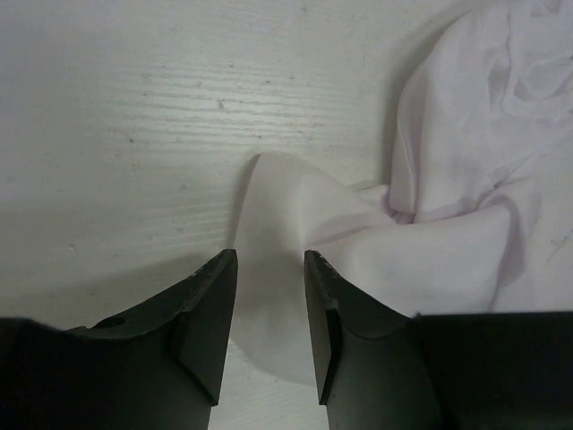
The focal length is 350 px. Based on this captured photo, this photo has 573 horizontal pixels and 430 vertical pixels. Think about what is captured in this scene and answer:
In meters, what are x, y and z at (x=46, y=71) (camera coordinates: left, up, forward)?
(0.090, 0.057, 0.133)

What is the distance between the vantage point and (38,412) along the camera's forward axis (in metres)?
0.037

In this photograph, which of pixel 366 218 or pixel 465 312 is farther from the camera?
pixel 465 312

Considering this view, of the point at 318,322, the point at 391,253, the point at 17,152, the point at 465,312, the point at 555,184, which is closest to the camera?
the point at 318,322

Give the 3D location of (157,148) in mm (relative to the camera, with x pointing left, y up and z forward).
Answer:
(54, 32, 154)

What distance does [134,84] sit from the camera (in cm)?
14.7

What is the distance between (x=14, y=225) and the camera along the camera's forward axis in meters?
0.134

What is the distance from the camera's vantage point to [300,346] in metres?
0.179

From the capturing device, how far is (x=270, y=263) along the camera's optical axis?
0.565 feet

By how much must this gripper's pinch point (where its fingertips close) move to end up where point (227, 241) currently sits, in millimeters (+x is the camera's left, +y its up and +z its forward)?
(21, 6, 23)

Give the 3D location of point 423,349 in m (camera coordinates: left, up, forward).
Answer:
(-0.014, -0.013, 0.035)

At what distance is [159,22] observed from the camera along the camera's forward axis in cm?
14.9

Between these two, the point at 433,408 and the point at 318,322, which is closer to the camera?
the point at 433,408

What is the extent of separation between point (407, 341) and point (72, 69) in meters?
0.156

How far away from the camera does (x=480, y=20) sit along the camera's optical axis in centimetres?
23.3

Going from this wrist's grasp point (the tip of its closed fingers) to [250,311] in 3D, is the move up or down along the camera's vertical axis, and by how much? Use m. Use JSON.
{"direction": "down", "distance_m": 0.029}

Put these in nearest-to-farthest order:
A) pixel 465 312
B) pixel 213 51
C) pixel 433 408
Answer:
pixel 433 408, pixel 213 51, pixel 465 312

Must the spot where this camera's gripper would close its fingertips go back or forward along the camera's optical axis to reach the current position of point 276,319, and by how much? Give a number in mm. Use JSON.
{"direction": "forward", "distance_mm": 26}

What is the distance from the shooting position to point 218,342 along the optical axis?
11.4 centimetres

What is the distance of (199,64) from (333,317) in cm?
13.1

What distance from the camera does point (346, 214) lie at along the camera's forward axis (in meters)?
0.184

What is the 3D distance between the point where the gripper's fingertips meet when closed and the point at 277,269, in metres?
0.024

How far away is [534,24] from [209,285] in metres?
0.310

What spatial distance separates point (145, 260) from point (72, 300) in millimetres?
33

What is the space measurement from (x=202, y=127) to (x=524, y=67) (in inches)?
9.89

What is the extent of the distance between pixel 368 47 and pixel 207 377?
0.187m

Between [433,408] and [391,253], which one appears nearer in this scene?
[433,408]
